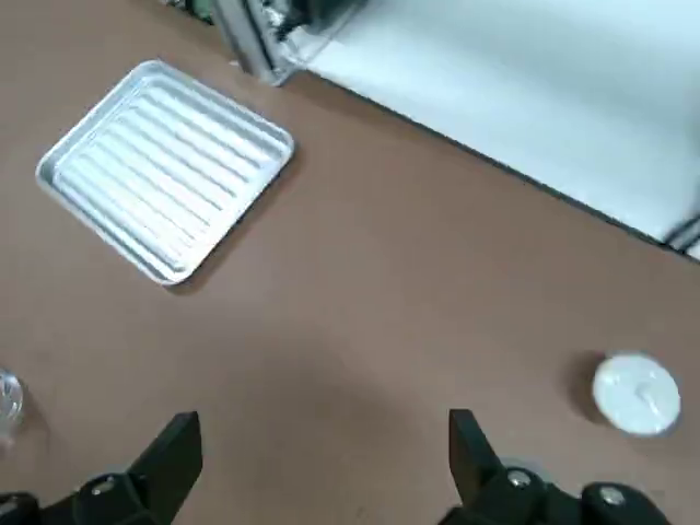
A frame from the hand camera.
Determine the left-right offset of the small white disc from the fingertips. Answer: 197 mm to the right.
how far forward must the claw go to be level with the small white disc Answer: 120 mm.
